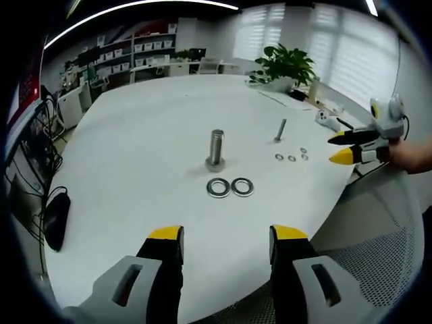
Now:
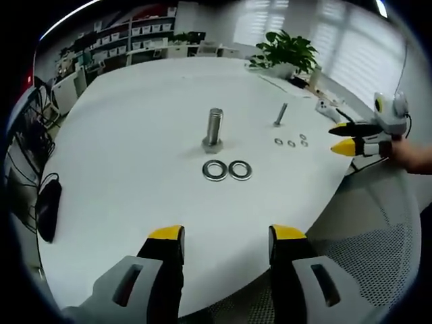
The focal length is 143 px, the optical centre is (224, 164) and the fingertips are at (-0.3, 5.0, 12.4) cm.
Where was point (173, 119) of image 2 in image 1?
[177, 139]
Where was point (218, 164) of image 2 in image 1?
[222, 182]
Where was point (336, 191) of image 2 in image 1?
[337, 201]
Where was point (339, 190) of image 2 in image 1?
[341, 200]
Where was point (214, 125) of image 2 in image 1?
[216, 145]
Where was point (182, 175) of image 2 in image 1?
[187, 193]
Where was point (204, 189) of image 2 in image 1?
[207, 206]
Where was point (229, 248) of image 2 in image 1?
[232, 257]
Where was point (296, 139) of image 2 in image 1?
[297, 153]
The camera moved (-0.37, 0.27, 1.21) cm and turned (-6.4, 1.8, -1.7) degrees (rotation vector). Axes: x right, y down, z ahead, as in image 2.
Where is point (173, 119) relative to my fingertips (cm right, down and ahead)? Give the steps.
Same point in image 1: (177, 139)
Lens distortion: small
Without the rotation = (177, 139) rotated by (6.4, -1.8, 1.7) degrees = (172, 120)
Parallax in x = 172 - 173 = -1 px, too small to triangulate
Depth by eye ~ 27.0 cm
Right of the camera ~ -10.6 cm
Down from the camera ~ -9.3 cm
From the fingertips = (right, down, depth) - fingertips = (-10.6, -9.3, 27.0) - (-0.3, 5.0, 12.4) = (-10.3, -14.3, 14.6) cm
If I closed now, would that point be between the fingertips? no
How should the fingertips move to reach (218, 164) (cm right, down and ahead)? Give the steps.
Same point in image 1: (222, 182)
Lens distortion: small
Without the rotation = (222, 182) rotated by (6.4, -1.8, 1.7) degrees = (217, 166)
Parallax in y = 166 - 164 = 2 px, too small to triangulate
Depth by eye ~ 21.3 cm
Right of the camera = (x - centre x) * depth / focal length = (218 - 224) * 21.3 / 143 = -0.9 cm
Down from the camera = (y - centre y) * depth / focal length = (164 - 164) * 21.3 / 143 = 0.0 cm
From the fingertips = (right, down, depth) - fingertips = (-0.9, 0.0, 21.3) - (-0.3, 5.0, 12.4) = (-0.6, -5.0, 8.9) cm
If I closed now, would that point be between the fingertips? no
